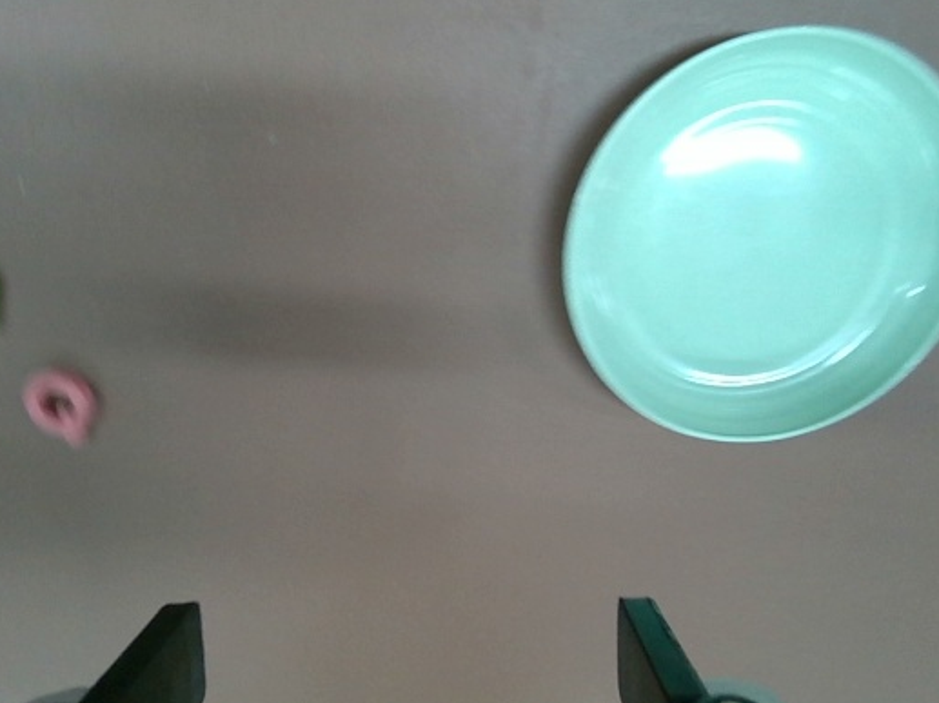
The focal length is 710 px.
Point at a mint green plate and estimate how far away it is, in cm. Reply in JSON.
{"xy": [776, 229], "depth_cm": 34.4}
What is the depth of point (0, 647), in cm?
42.4
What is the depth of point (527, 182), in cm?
34.1
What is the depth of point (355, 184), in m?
0.339
